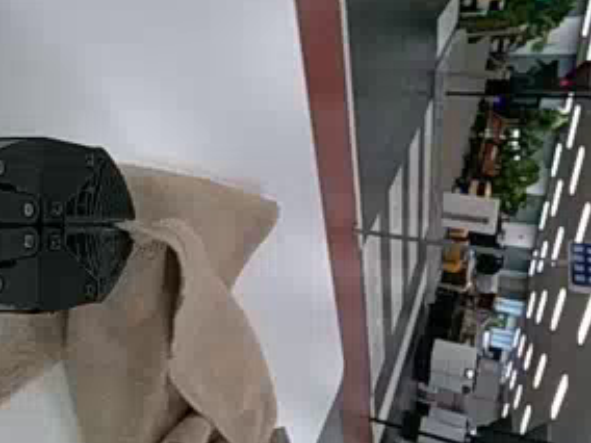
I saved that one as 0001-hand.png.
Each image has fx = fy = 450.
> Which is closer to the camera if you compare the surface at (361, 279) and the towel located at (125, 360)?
towel located at (125, 360)
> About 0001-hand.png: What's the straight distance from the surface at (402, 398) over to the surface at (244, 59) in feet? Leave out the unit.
24.8
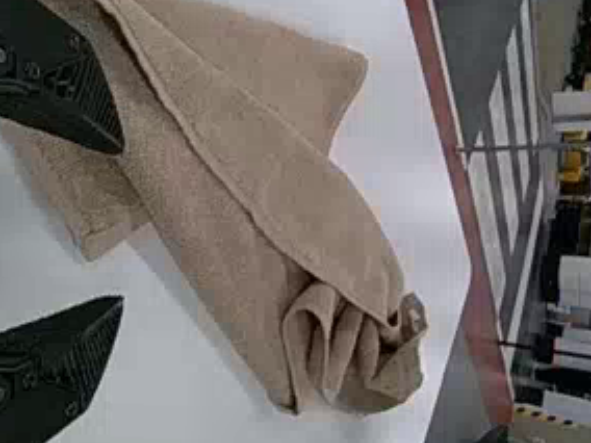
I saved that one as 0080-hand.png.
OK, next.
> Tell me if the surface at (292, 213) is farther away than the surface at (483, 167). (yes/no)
no
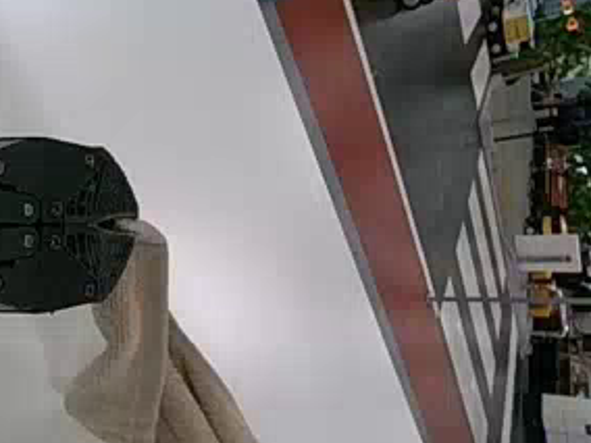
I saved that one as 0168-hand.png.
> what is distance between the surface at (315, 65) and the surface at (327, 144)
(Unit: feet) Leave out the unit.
1.4
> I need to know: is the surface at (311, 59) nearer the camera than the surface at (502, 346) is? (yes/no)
yes
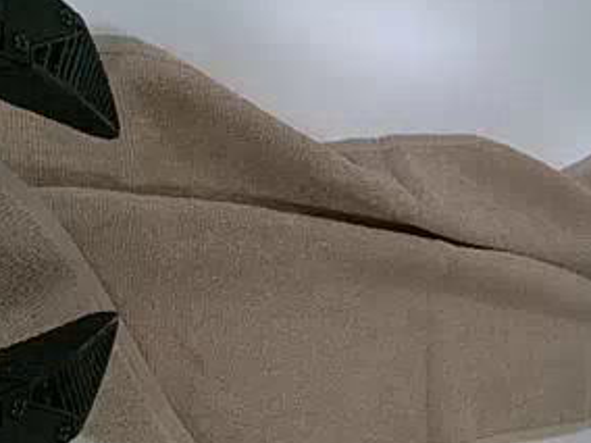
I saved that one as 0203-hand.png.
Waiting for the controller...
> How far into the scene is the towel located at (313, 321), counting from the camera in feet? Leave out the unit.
1.0
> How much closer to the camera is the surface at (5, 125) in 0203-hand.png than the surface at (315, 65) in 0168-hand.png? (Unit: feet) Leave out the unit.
7.1
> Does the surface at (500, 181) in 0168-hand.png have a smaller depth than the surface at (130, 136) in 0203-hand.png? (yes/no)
no
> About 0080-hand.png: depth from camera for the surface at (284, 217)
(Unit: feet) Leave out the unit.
1.2
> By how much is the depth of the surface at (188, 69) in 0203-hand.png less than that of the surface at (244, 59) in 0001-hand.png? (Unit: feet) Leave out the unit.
0.6
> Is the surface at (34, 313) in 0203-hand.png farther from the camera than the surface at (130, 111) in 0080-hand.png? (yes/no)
no
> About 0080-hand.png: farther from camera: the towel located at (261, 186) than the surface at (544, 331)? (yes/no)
no
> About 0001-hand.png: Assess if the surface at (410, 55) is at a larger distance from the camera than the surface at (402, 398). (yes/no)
no
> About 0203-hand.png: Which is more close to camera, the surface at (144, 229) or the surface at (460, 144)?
surface at (144, 229)
